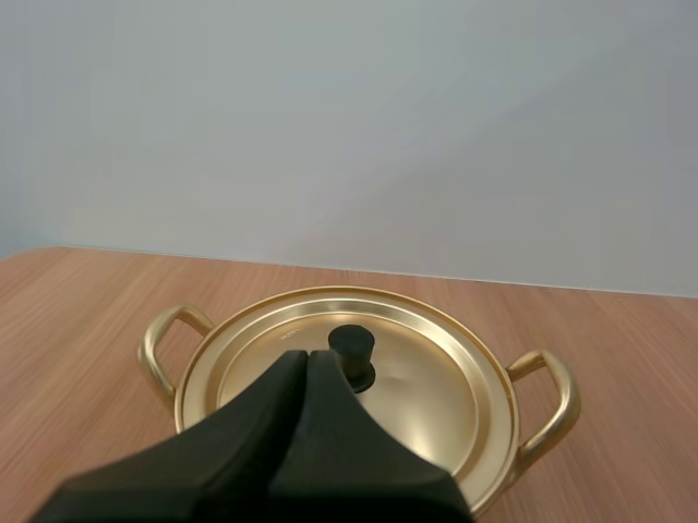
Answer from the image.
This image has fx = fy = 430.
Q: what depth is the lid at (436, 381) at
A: About 22.9 cm
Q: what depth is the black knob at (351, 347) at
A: About 21.4 cm
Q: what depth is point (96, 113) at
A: About 37.4 cm
